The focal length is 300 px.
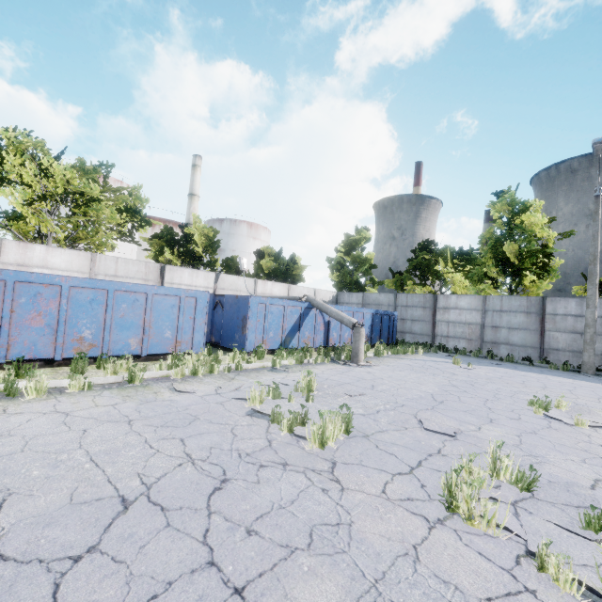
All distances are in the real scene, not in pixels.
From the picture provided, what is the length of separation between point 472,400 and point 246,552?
7188mm

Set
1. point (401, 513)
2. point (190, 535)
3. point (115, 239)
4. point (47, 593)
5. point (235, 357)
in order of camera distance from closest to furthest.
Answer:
point (47, 593) < point (190, 535) < point (401, 513) < point (235, 357) < point (115, 239)

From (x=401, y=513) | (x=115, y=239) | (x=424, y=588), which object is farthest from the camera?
(x=115, y=239)

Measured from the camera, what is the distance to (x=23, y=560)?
216 cm

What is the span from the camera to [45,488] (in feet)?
9.70

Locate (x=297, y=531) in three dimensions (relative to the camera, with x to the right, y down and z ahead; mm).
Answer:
(-29, 2036, 2654)

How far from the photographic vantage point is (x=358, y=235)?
2762 cm

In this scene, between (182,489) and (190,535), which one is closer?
(190,535)

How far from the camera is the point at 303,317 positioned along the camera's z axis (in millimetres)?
13430

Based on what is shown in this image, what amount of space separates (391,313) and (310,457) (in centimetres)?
1605

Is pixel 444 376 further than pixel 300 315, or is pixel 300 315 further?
pixel 300 315

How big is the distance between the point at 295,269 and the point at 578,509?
78.7ft

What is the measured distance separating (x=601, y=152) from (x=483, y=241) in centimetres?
750

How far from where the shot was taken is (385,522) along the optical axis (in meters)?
2.87

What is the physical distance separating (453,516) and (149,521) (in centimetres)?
291

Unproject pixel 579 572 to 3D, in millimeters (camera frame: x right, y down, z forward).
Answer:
(2192, 2132, 2365)

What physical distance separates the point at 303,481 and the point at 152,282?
1471cm

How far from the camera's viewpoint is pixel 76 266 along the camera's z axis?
13.3m

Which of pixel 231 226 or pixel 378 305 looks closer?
pixel 378 305

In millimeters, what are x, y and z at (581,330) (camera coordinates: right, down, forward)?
(14240, 1503, 15266)

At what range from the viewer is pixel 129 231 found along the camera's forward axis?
17.9m

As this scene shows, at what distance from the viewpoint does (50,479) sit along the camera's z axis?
3.11 metres

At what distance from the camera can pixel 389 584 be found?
221cm
